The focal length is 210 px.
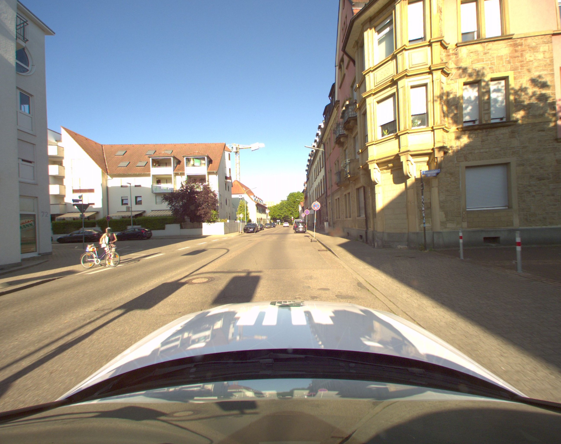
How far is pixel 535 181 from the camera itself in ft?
27.1

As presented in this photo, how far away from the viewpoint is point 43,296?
6208 millimetres

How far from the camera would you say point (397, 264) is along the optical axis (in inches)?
278

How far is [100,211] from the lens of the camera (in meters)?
30.5

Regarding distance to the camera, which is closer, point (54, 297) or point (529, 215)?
point (54, 297)

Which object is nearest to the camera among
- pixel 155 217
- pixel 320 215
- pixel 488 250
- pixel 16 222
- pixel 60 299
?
pixel 60 299

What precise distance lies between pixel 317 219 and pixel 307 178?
47.3ft

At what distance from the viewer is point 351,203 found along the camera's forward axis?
14.7m

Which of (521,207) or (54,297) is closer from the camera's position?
(54,297)

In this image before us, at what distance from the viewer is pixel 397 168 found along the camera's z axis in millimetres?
9378

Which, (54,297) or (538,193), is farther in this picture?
(538,193)

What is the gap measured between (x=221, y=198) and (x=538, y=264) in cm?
3431

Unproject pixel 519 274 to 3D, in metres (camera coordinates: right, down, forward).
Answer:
(5.72, 1.28, 5.10)

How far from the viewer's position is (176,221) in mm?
28918

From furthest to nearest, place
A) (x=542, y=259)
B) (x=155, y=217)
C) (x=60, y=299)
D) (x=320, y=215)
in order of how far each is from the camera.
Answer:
(x=320, y=215), (x=155, y=217), (x=542, y=259), (x=60, y=299)

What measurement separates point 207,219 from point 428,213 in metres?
26.4

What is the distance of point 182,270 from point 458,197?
11666 mm

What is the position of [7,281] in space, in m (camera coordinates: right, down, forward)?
(-9.94, 2.13, 7.52)

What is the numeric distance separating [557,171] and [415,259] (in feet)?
22.0

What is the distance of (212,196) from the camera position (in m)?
29.0

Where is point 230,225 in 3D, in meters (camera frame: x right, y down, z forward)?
(-8.29, 0.69, 32.38)

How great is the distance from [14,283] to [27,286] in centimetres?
98

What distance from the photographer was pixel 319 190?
1246 inches
